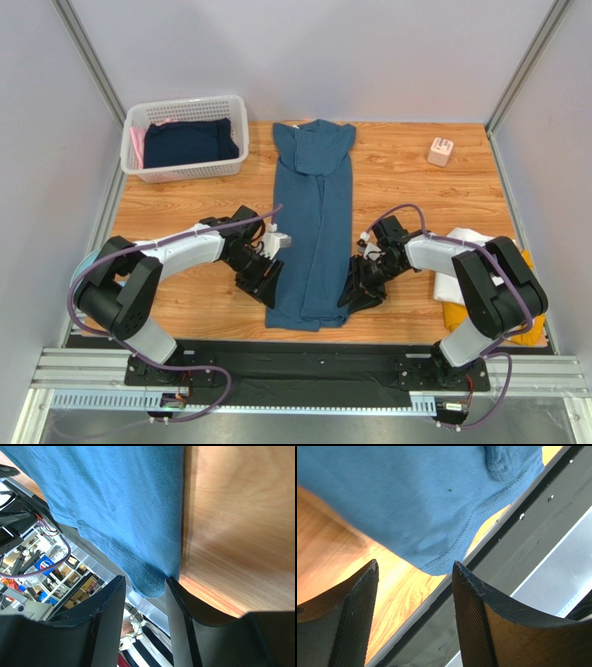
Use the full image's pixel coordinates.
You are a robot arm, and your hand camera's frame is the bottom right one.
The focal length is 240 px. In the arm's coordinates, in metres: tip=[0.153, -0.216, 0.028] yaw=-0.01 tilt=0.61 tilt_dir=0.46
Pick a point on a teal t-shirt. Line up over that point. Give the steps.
Teal t-shirt: pixel (398, 471)
Where the gripper would land: (399, 549)
Gap right in the picture ≈ 0.000 m
Gap up in the picture ≈ 0.053 m
Picture right, in the arm's axes = (cos(yaw), sin(yaw)) = (cos(-0.01), sin(-0.01)) = (1.000, -0.010)
Picture up, in the arm's axes = (-sin(yaw), cos(yaw)) = (0.010, 1.000)
Move = gap right × picture right + gap up × picture up = 0.000 × (1.000, -0.010) + 0.053 × (0.010, 1.000) = (0.001, 0.053) m
New position = tip + move = (0.153, -0.216) + (0.001, 0.053) = (0.154, -0.163) m
Length of the move = √(0.001² + 0.053²) = 0.053 m
Lined up before moving (within 0.02 m)? 0.053 ≥ 0.02, so no
